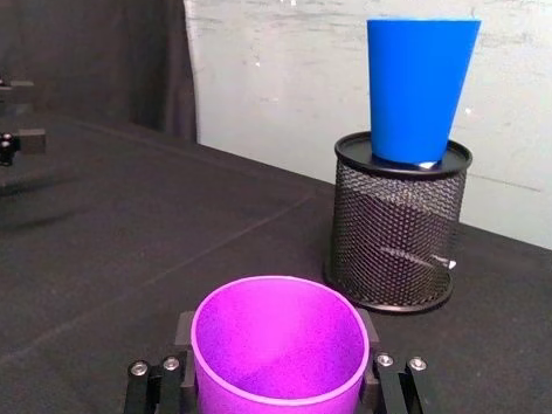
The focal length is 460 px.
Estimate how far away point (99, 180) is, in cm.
52.2
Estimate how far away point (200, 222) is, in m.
0.423
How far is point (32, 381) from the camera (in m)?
0.246
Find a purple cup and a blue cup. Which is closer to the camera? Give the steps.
Purple cup: at (278, 360), depth ≈ 16.8 cm
Blue cup: at (416, 91), depth ≈ 25.9 cm
Comparison: 16.8 < 25.9
Closer to the camera: purple cup
